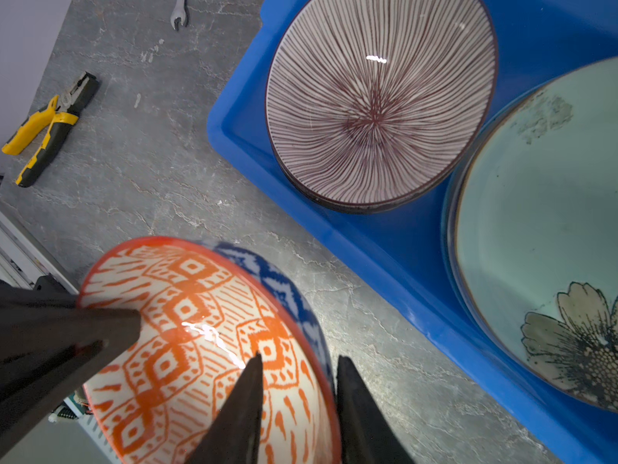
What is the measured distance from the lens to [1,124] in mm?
354

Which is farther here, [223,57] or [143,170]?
[143,170]

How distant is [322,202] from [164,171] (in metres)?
0.23

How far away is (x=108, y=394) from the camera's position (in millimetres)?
121

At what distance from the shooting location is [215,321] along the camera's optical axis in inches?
5.65

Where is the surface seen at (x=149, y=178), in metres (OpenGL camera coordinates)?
(-0.189, 0.059, -0.298)

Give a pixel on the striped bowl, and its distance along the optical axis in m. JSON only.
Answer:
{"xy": [381, 104], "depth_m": 0.174}

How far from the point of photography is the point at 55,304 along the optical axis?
0.10 meters

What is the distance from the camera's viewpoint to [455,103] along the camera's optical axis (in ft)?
0.46

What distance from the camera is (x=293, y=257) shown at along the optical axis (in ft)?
0.85

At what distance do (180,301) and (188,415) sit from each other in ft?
0.18

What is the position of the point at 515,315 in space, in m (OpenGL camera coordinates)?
(0.138, -0.052, -0.182)

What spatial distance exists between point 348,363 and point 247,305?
0.07 m

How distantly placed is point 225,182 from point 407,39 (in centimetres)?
20.0

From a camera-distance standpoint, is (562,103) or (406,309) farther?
(562,103)

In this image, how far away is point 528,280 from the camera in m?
0.18

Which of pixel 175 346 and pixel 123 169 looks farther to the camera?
pixel 123 169

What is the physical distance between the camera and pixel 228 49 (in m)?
0.27
